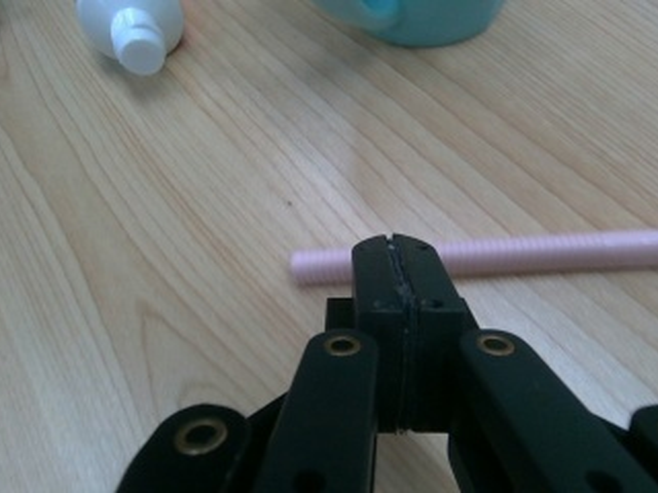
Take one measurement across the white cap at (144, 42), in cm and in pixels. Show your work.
Actual size ≈ 1.7 cm
Edges: (114, 42), (163, 42)
Apparent size = 163 − 114 = 49 px
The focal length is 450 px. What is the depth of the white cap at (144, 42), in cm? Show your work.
Distance = focal length × actual size ÷ apparent size = 450 × 1.7 ÷ 49 = 15.6 cm
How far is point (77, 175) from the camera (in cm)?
16.8
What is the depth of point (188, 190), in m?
0.158
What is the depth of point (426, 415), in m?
0.076
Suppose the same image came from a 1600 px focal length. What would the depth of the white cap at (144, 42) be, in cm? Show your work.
Distance = focal length × actual size ÷ apparent size = 1600 × 1.7 ÷ 49 = 55.5 cm
